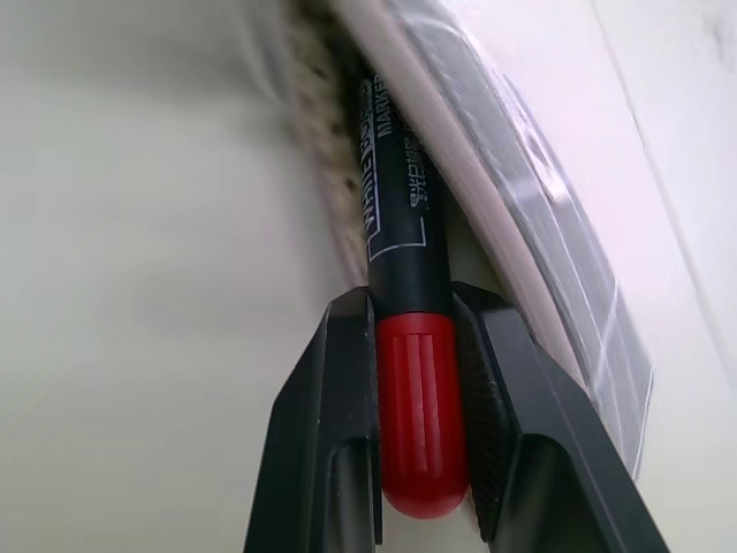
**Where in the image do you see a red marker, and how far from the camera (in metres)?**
(423, 403), 0.075 m

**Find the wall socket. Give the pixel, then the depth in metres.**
not in the image

